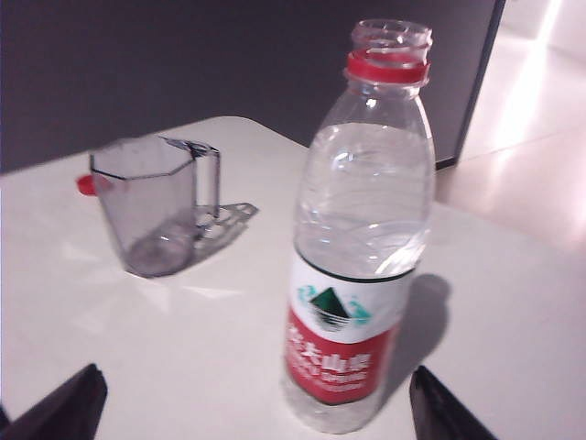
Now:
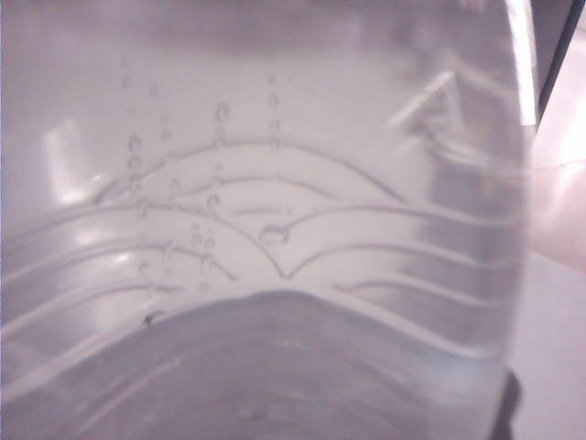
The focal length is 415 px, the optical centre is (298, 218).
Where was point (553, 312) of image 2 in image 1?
[478, 248]
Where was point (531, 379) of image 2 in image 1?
[466, 284]
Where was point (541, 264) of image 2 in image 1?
[470, 221]
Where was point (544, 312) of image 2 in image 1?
[472, 248]
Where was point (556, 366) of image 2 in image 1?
[480, 276]
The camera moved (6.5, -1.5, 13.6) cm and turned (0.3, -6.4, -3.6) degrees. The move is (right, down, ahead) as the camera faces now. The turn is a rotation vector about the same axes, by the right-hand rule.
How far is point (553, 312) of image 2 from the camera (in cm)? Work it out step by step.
Same point in image 1: (478, 248)
Lens distortion: small
With the camera's turn undone = (478, 248) rotated by (-0.3, 6.4, 3.6) degrees = (534, 265)
Disparity in y = 265 - 312 = -47 px
Pixels from centre = 265 - 218 = 47 px
Depth = (focal length * move down - pixels from centre * move ahead) / disparity = (415 * (-1.5) - 47 * 13.6) / (-47) = (-622.5 - 639.2) / (-47) = -1261.7 / (-47) = 26.8 cm
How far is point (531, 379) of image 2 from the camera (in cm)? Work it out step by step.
Same point in image 1: (466, 284)
Lens distortion: small
With the camera's turn undone = (466, 284) rotated by (-0.3, 6.4, 3.6) degrees = (518, 302)
Disparity in y = 302 - 379 = -77 px
Pixels from centre = 302 - 218 = 84 px
Depth = (focal length * move down - pixels from centre * move ahead) / disparity = (415 * (-1.5) - 84 * 13.6) / (-77) = (-622.5 - 1142.4) / (-77) = -1764.9 / (-77) = 22.9 cm
